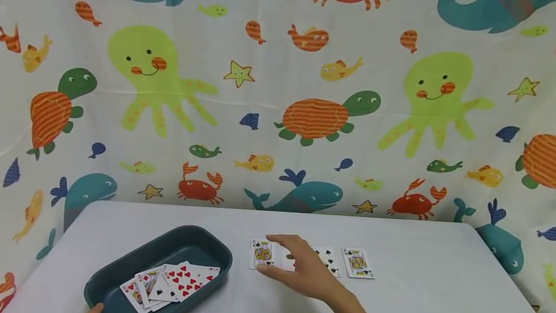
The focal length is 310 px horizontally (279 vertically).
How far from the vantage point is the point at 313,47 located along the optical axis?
621mm

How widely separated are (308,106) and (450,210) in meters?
0.552

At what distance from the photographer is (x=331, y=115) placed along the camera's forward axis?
706 mm

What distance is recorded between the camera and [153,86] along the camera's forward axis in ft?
2.265

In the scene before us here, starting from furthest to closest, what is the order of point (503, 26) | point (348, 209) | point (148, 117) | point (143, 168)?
point (348, 209), point (143, 168), point (148, 117), point (503, 26)

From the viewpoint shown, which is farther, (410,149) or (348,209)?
(348,209)

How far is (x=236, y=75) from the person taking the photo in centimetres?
65.1

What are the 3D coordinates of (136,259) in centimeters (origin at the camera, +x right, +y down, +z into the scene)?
(-28.1, 22.5, 58.8)

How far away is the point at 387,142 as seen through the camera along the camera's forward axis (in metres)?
0.741

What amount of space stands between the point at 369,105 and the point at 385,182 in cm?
25.5

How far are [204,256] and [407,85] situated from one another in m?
0.588

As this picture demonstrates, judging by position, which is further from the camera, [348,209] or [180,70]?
[348,209]

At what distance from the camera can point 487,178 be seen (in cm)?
80.5

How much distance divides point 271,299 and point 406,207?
0.499 meters

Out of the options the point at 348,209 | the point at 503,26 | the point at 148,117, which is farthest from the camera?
the point at 348,209

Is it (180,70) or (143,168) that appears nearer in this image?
(180,70)

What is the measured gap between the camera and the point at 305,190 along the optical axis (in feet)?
2.737

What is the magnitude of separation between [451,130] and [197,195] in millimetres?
680

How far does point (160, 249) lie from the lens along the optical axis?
0.620 m

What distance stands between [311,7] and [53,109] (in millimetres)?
554

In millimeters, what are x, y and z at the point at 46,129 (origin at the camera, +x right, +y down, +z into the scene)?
(-468, -61, 613)

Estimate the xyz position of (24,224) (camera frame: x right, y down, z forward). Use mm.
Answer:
(-478, 143, 558)

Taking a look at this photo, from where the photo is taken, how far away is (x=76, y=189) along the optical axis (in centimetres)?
74.0
